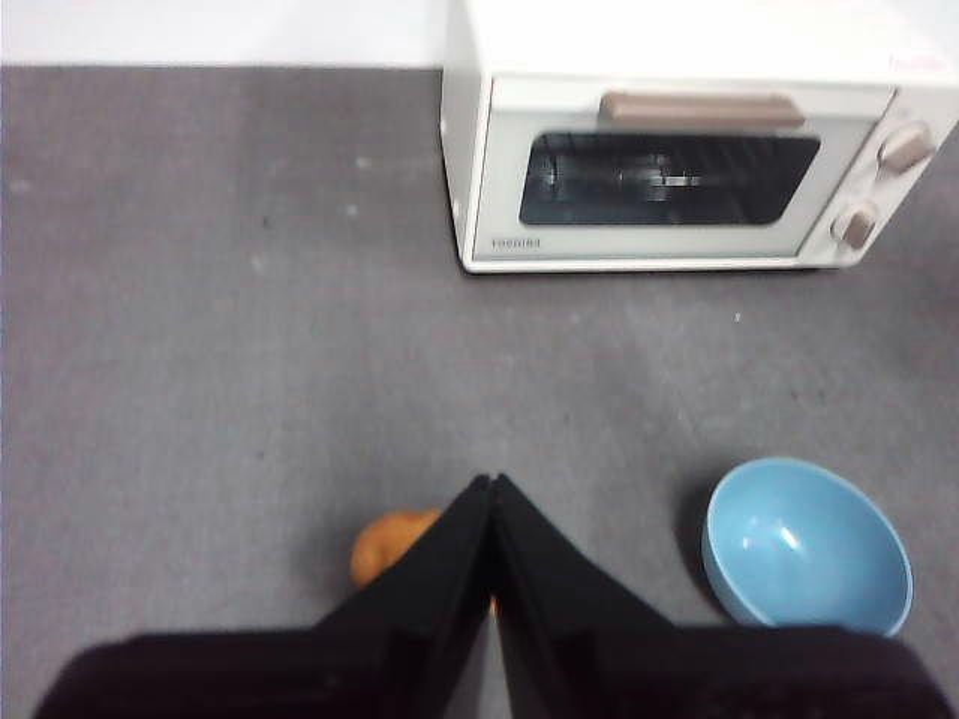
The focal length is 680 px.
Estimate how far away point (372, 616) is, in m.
0.081
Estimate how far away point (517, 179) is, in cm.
49.5
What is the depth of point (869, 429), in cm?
53.5
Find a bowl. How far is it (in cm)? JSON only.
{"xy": [808, 544], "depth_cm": 45.0}
